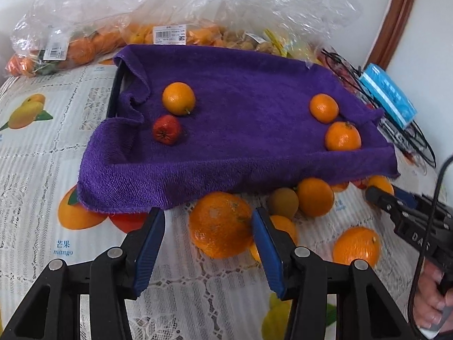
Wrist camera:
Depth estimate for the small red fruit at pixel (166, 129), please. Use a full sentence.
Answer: From where the picture was taken, the small red fruit at pixel (166, 129) is about 167 millimetres away.
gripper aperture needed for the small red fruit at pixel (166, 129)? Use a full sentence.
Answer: To fit around the small red fruit at pixel (166, 129), the fingers should spread 25 millimetres.
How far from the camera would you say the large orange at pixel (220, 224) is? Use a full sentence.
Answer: Judging by eye, the large orange at pixel (220, 224) is 112 millimetres from the camera.
